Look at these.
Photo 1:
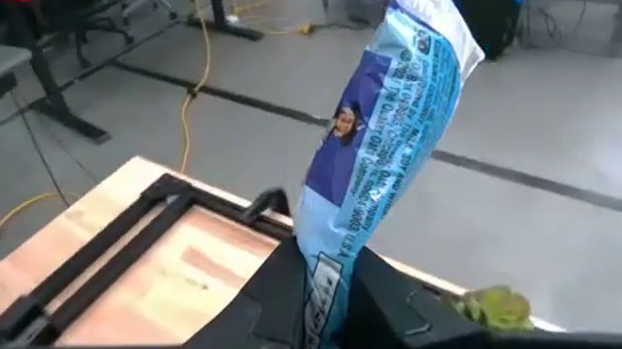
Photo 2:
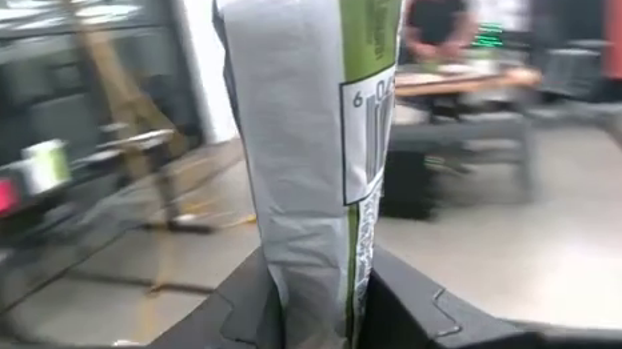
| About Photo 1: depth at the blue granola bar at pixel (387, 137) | 8 cm. |
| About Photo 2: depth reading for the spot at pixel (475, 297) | 209 cm. |
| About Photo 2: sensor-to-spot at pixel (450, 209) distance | 303 cm. |
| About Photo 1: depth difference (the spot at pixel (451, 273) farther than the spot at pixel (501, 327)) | 116 cm. |
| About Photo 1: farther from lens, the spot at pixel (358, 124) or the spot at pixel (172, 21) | The spot at pixel (172, 21). |
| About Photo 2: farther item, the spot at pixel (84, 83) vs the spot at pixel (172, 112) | The spot at pixel (172, 112). |
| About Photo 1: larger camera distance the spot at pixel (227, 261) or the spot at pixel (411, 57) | The spot at pixel (227, 261). |
